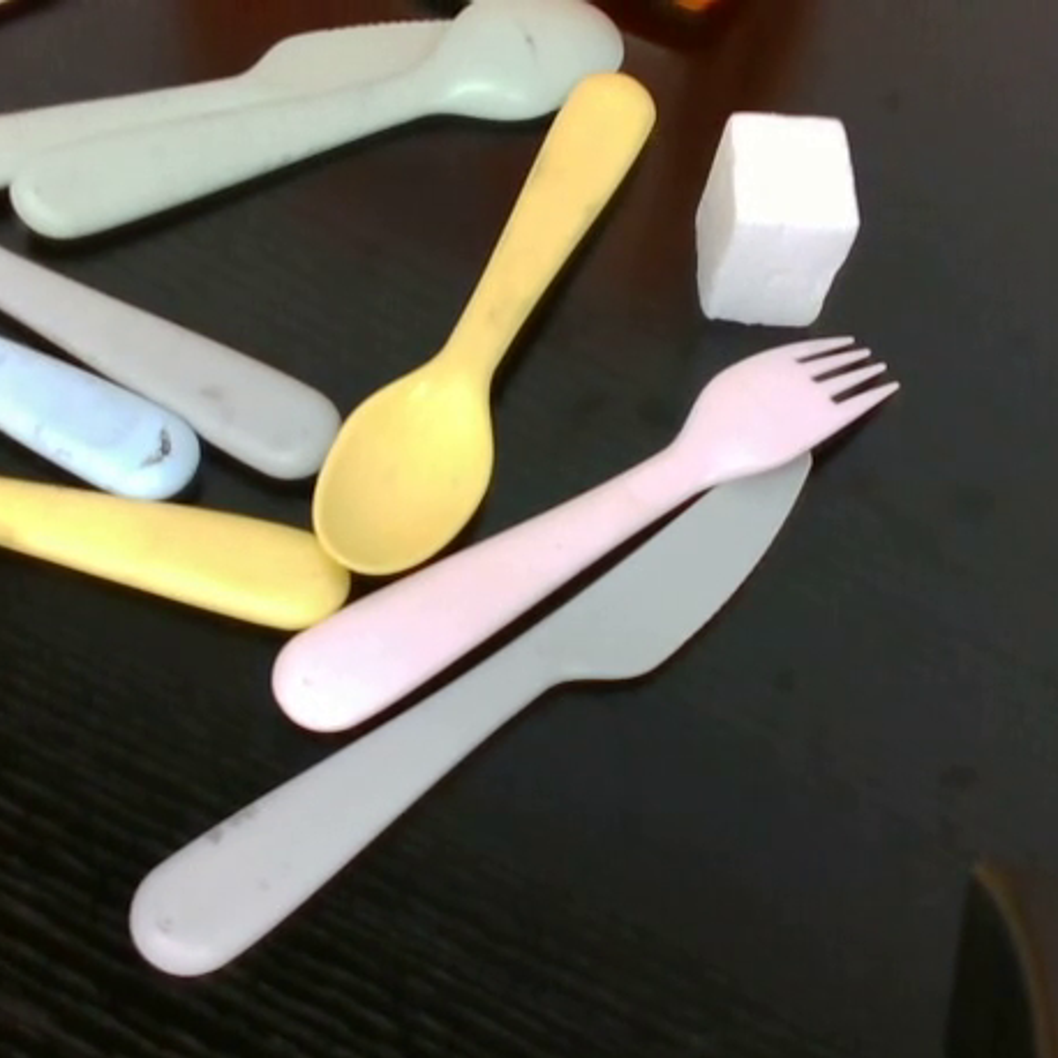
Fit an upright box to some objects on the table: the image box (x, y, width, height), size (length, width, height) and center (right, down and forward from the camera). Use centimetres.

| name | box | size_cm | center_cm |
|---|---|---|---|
| white block | [695, 113, 164, 213] | [3.4, 2.9, 3.4] | [5.4, -6.9, 32.7] |

